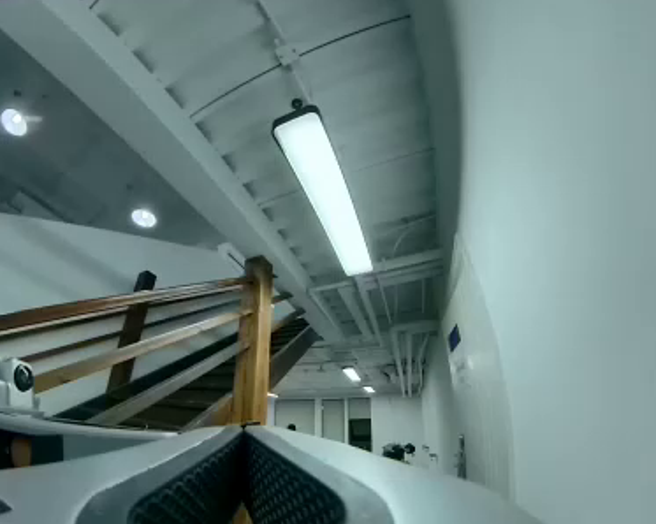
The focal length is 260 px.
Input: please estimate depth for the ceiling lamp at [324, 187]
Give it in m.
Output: 1.268
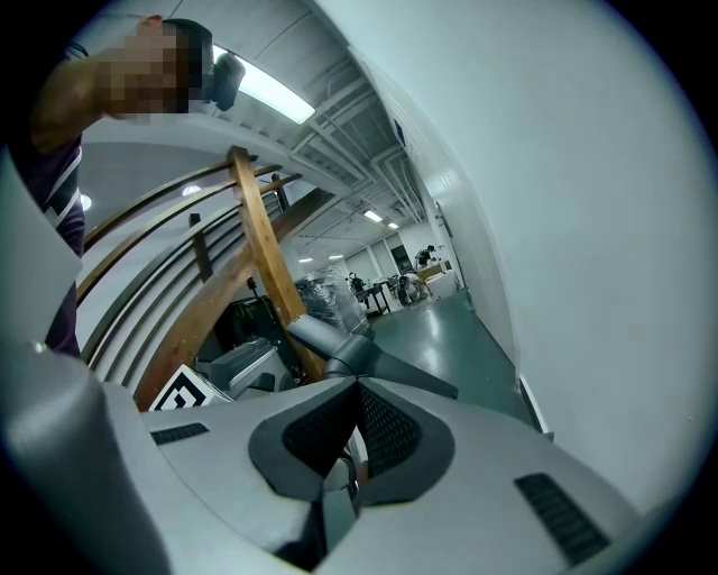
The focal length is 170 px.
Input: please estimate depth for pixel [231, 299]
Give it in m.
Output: 0.919
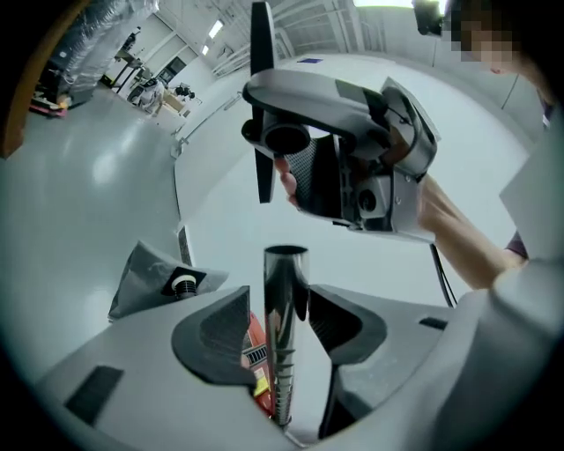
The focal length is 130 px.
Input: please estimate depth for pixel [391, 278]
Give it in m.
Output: 0.284
